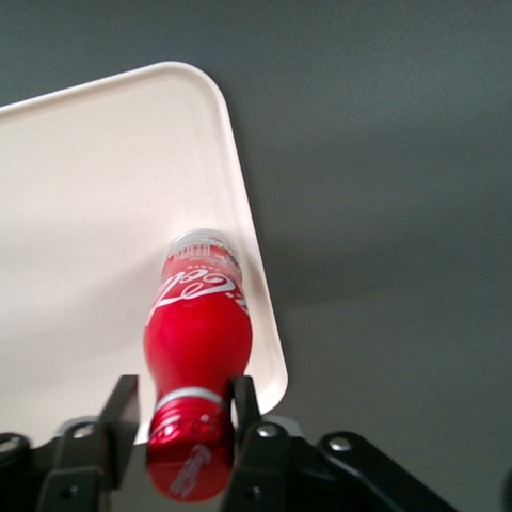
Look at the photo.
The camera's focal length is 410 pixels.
In tool coordinates, the vertical delta from the gripper's pointing axis to the bottle at (196, 333) is 2.3 centimeters up.
Projected onto the approach axis, the distance from the fingertips to the bottle at (196, 333) comes to 0.6 centimeters.
Taken left-right from the claw, the bottle at (196, 333) is located 0.6 centimeters right.
